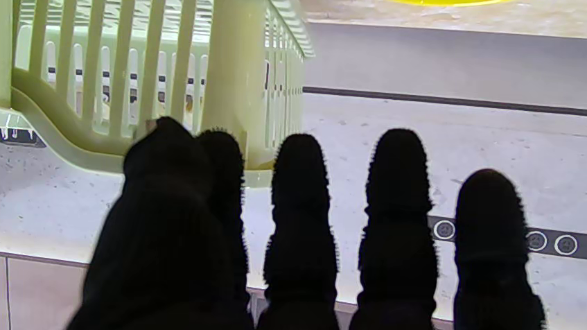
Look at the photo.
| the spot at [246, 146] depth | 10.0 inches. |
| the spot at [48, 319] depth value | 27.5 inches. |
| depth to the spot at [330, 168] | 22.1 inches. |
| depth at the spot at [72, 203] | 26.3 inches. |
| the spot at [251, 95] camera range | 10.3 inches. |
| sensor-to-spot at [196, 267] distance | 2.6 inches. |
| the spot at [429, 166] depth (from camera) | 20.5 inches. |
